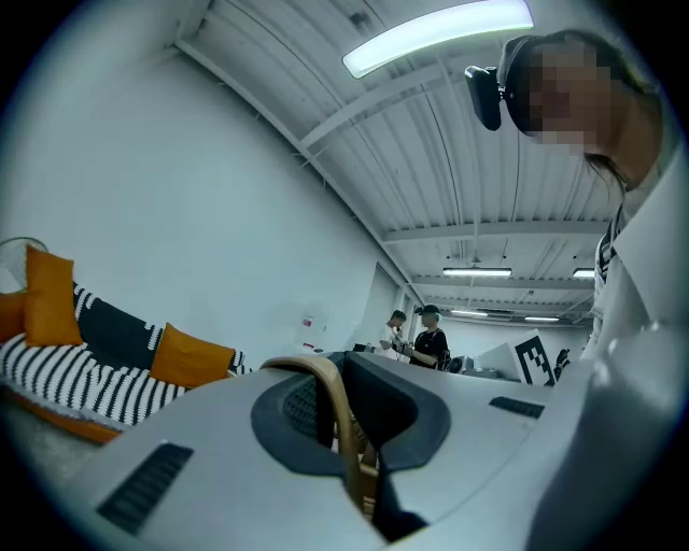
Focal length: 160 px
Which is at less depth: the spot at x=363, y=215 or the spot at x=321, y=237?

the spot at x=321, y=237

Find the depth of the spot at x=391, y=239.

2.84 m

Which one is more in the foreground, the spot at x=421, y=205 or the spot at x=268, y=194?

the spot at x=268, y=194

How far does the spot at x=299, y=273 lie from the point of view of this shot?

1.85 m

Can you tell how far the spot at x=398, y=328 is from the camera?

2.58 m

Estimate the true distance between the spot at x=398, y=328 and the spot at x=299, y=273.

1.84 m

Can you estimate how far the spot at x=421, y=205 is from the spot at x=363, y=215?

0.89 m

